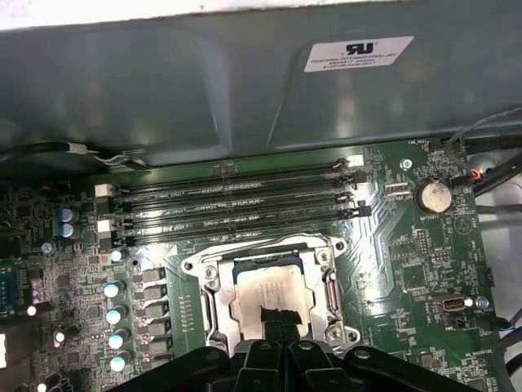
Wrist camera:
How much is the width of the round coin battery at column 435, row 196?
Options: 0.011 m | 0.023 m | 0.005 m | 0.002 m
0.023 m
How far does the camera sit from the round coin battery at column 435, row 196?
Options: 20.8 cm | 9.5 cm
20.8 cm
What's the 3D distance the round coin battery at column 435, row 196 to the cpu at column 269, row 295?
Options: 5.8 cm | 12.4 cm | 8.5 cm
12.4 cm
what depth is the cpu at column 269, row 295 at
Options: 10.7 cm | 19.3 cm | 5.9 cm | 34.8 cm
19.3 cm
